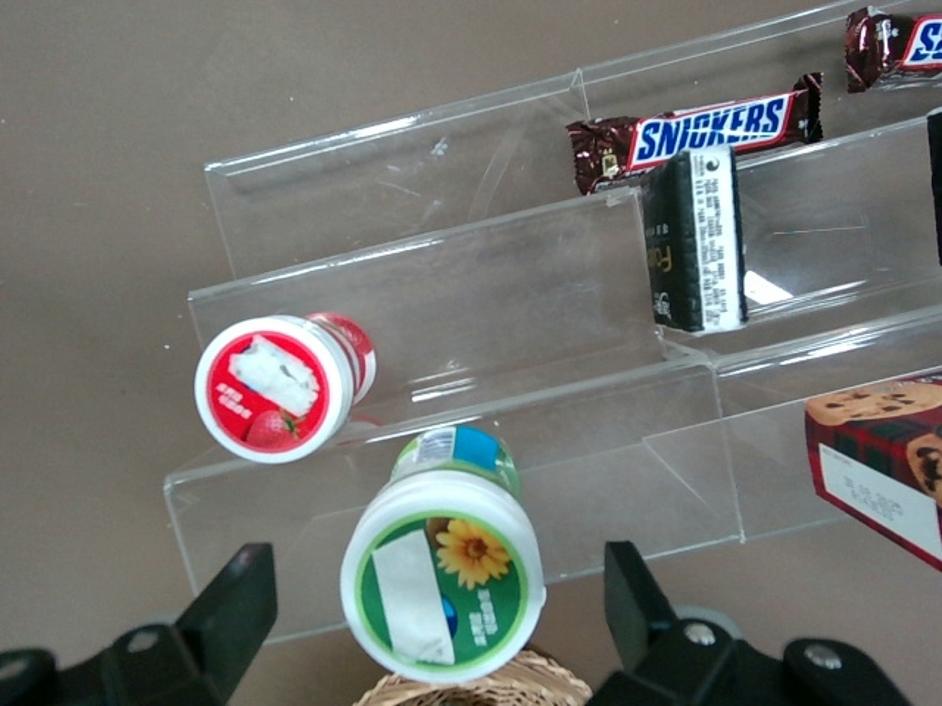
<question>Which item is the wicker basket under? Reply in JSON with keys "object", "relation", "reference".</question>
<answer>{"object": "wicker basket", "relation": "under", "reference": "green-labelled container with a yellow flower on its lid"}</answer>
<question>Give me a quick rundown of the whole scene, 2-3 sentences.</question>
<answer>A clear tiered rack sits against a plain brownish surface, holding Snickers bars, a dark box with a barcode, a red plaid box with cookies pictured on it, and two white-capped containers with red and green labels. Part of a wicker basket shows at the bottom edge. Two black gripper fingers reach in from the bottom left and bottom right.</answer>
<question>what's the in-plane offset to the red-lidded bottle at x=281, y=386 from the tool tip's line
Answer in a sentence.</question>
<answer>I'd say 61 millimeters left and 35 millimeters up.</answer>
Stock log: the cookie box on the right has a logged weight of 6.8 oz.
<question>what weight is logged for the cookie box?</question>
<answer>6.8 oz</answer>
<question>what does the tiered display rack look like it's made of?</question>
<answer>clear plastic, probably acrylic</answer>
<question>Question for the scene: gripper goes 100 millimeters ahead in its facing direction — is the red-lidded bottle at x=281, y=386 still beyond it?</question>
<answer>no</answer>
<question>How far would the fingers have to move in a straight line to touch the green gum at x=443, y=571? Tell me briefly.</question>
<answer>8 millimeters, roughly.</answer>
